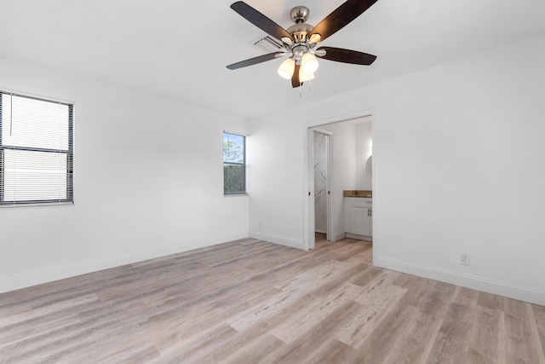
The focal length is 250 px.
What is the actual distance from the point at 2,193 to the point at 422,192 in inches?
189

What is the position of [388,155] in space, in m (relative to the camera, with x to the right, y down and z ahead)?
(1.55, -0.35, 3.28)

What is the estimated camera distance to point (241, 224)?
508 cm

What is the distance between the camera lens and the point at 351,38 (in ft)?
7.59

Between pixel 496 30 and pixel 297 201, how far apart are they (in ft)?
10.4

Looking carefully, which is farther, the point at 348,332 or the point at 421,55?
the point at 421,55

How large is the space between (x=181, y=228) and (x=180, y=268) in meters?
0.96

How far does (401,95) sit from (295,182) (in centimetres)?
211

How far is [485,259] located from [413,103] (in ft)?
6.29

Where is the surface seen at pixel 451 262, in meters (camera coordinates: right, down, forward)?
(2.03, 0.91, 2.79)

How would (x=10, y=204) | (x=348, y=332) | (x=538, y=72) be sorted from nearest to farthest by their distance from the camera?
(x=348, y=332)
(x=538, y=72)
(x=10, y=204)

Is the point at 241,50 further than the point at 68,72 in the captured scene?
No

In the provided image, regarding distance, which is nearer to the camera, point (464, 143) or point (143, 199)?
point (464, 143)

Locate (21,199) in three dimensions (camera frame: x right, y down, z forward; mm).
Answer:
(-2877, 205, 2824)

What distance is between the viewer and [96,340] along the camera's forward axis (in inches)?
72.2

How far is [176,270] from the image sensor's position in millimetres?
3266

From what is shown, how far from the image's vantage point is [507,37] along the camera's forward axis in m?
2.34

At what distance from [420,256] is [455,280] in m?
0.40

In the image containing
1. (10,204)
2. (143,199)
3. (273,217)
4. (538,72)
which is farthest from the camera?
(273,217)

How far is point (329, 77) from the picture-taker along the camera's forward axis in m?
3.15

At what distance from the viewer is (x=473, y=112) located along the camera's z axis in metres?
2.66

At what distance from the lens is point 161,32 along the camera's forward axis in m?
2.24

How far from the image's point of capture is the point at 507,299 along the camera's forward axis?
241 centimetres
